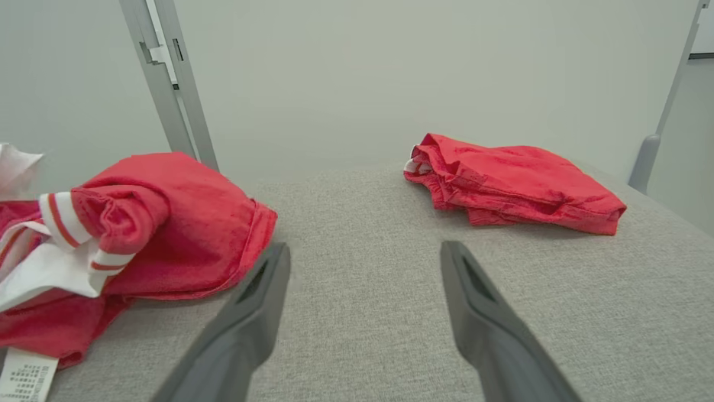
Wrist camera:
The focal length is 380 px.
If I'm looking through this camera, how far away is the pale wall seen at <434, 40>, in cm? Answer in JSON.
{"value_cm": 69.2}

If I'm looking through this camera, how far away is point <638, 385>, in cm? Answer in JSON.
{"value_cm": 19.7}

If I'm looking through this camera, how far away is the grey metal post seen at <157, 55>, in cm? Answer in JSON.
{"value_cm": 64.6}

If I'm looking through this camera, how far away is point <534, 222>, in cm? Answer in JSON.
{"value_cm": 32.5}

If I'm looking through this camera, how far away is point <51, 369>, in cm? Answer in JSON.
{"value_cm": 20.2}

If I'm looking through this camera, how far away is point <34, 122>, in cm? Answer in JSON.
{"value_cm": 66.4}

